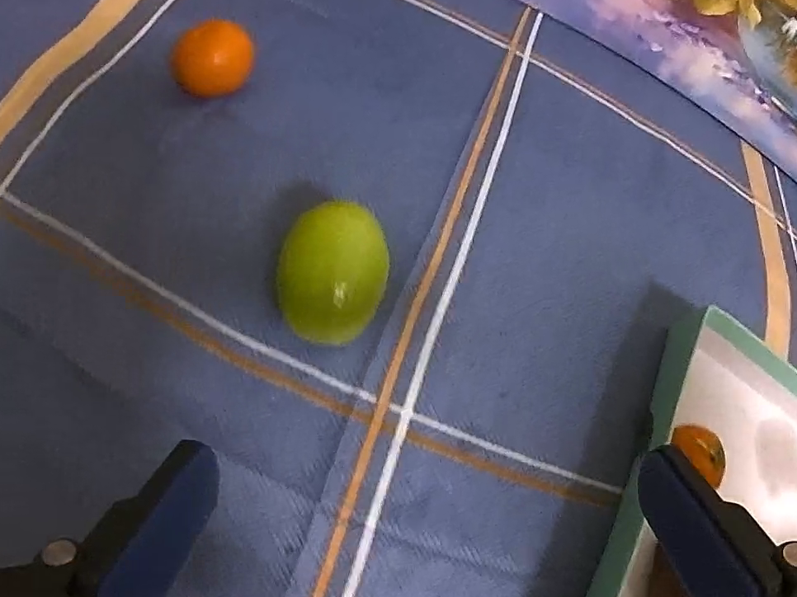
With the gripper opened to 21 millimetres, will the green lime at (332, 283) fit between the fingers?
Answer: no
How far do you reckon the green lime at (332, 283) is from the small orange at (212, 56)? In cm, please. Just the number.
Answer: 12.1
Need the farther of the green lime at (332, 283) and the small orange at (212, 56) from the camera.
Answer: small orange
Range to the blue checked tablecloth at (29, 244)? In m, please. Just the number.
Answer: 0.159
